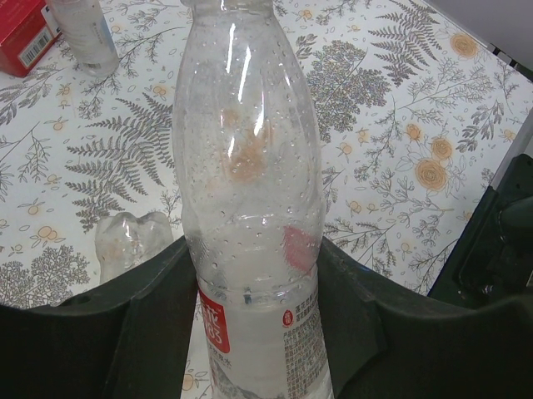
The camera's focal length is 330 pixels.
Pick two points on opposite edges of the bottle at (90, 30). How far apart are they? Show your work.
Actual span ≈ 3.9 cm
Endpoints: (67, 42), (105, 23)
Span in the image = √((105 − 67)² + (42 − 23)²) = 42 px
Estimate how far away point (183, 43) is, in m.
0.378
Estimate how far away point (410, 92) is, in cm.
40.8
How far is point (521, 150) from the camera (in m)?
0.409
